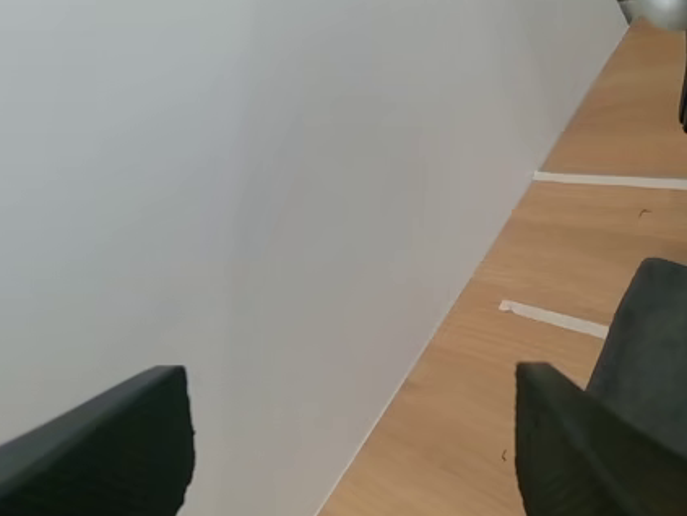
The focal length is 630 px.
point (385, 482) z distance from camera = 592 mm
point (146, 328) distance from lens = 492 mm
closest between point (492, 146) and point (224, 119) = point (224, 119)
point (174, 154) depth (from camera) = 482 mm
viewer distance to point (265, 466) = 566 mm
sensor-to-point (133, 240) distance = 477 mm
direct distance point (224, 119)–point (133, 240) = 114 mm
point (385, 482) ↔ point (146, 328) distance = 261 mm
